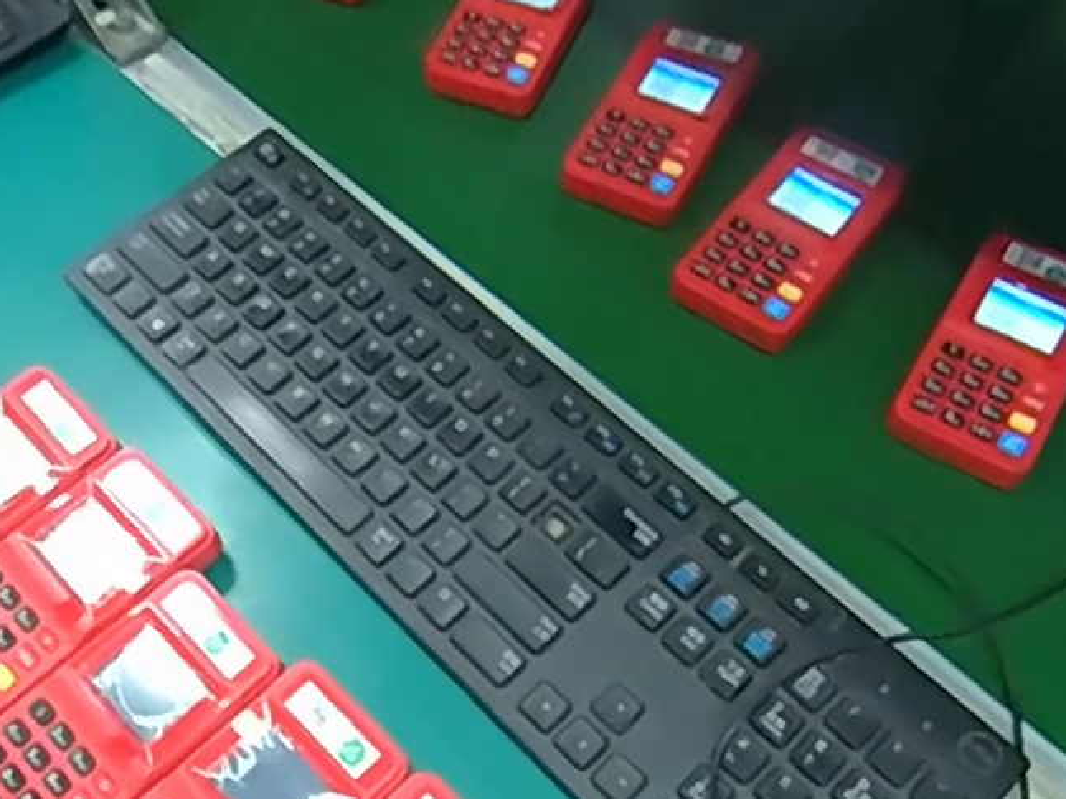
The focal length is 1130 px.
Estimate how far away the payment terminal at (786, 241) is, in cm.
54.3
